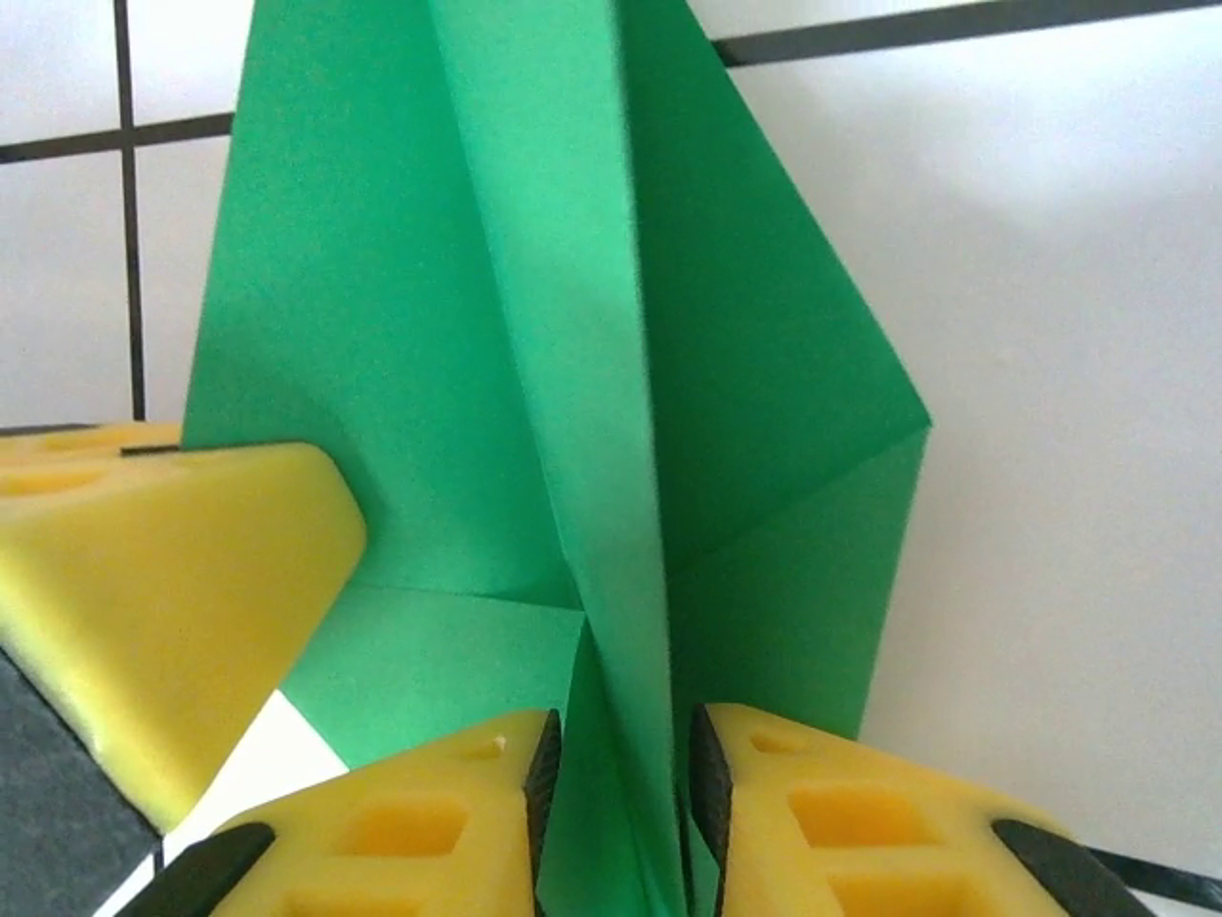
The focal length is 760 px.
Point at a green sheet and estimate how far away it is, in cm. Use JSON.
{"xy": [455, 190], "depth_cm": 9.1}
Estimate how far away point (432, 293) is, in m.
0.094
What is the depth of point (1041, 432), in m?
0.090
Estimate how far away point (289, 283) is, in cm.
9.2
